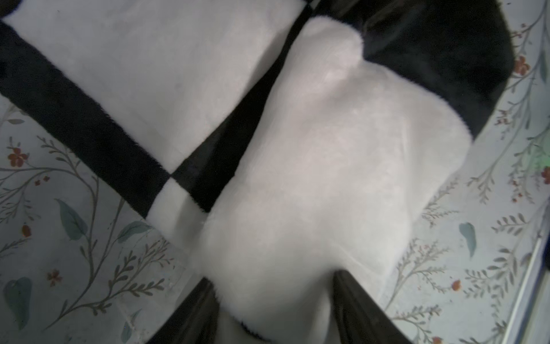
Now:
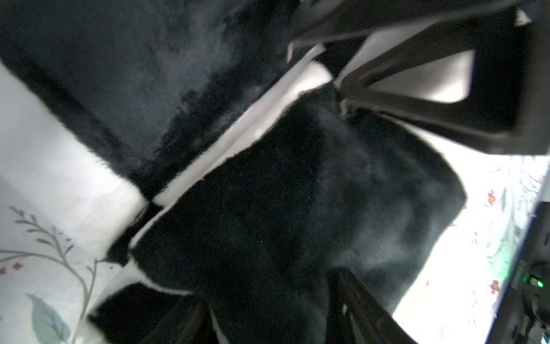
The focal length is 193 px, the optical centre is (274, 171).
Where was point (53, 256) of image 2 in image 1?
[67, 170]
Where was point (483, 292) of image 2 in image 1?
[530, 183]
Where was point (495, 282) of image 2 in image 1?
[547, 169]
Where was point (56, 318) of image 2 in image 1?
[76, 217]
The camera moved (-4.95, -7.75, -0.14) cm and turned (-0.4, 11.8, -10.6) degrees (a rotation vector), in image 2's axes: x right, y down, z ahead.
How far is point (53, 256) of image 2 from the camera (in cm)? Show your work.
In image 1: (67, 170)
Lens distortion: small
Without the rotation = (67, 170) rotated by (0.4, -11.8, 10.6) degrees = (-39, 114)
Parallax in y = 114 - 256 = -142 px
Pixels from centre = 114 - 171 = -57 px
Depth = (focal length * move down - pixels from centre * move ahead) / parallax = (193 * (-7.75) - (-57) * (-0.14)) / (-142) = (-1495.75 - 7.98) / (-142) = -1503.73 / (-142) = 10.6 cm
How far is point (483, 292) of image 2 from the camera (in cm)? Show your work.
In image 1: (530, 183)
Lens distortion: small, but non-square pixels can throw off triangulation
Depth by eye: about 20.7 cm
